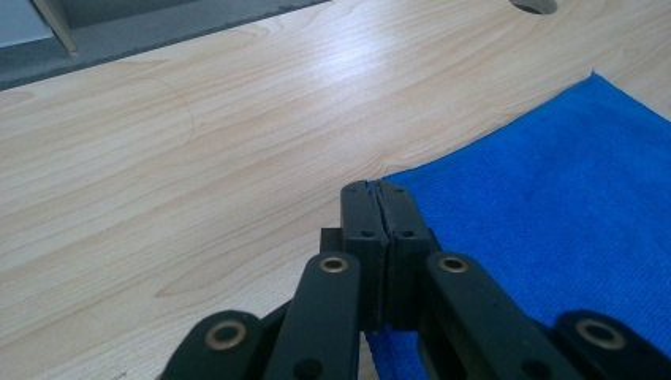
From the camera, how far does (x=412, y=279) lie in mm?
84

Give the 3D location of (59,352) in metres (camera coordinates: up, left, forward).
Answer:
(-0.069, 0.117, 0.144)

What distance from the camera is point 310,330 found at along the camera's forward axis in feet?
0.186

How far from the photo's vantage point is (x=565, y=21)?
1.037 feet

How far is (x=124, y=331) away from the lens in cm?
15.0

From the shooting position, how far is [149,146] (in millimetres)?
207

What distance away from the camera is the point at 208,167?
0.660 feet

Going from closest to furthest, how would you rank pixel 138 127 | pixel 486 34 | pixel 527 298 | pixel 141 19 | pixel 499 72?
pixel 527 298, pixel 138 127, pixel 499 72, pixel 486 34, pixel 141 19

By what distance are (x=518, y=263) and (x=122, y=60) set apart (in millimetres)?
290

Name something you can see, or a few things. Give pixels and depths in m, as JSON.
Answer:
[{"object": "blue cloth", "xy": [553, 197], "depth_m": 0.202}]

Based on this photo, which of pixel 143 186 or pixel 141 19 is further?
pixel 141 19

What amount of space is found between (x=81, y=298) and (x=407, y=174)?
177 mm

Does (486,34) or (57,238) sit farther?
(486,34)

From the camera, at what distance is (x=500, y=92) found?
25.5 centimetres

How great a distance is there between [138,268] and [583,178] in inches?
10.19

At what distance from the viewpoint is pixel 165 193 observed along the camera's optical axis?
18.9 cm

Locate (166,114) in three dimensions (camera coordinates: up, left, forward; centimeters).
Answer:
(4.8, 10.9, 22.1)

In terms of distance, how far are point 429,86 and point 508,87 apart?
0.203ft
